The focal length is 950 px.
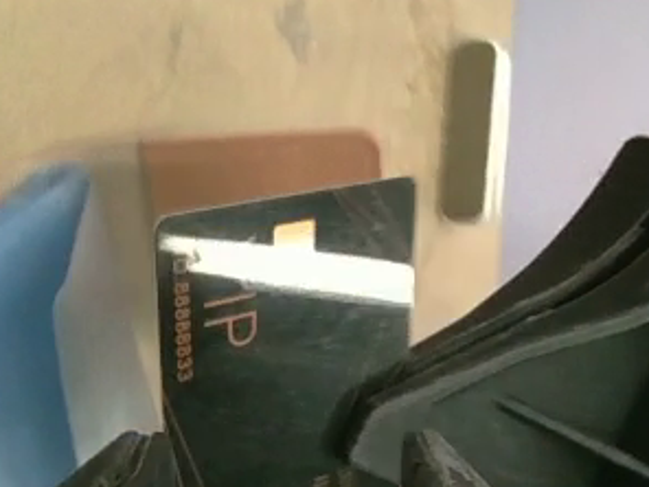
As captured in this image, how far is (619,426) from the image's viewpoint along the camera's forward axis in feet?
0.690

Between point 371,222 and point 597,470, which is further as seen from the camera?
point 597,470

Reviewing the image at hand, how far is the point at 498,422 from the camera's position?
0.193 meters

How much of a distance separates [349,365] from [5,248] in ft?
0.264

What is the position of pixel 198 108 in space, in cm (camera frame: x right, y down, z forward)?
(-3.8, -4.0, 28.5)

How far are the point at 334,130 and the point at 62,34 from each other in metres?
0.168

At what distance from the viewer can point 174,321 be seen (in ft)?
0.497

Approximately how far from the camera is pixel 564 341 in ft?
0.637

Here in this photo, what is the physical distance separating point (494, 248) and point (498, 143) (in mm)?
130

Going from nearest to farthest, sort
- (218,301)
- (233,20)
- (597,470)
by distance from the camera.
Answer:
(218,301) → (597,470) → (233,20)

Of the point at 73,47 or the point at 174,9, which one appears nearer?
the point at 73,47

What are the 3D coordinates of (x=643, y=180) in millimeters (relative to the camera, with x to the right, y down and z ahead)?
(81, -16, 239)

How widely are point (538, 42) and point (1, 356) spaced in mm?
560

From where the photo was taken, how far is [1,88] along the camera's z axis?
0.687ft

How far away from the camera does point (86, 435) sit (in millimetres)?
246

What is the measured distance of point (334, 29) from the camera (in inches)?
14.59

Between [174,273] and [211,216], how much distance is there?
11 mm

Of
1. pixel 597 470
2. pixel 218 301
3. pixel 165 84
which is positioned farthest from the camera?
pixel 165 84

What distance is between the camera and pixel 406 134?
1.514 feet

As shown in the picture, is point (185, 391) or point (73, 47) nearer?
point (185, 391)

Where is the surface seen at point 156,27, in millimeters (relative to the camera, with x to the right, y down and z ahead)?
(-46, -59, 262)

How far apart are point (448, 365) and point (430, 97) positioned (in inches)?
12.59

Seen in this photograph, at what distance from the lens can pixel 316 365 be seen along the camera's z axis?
16.7cm
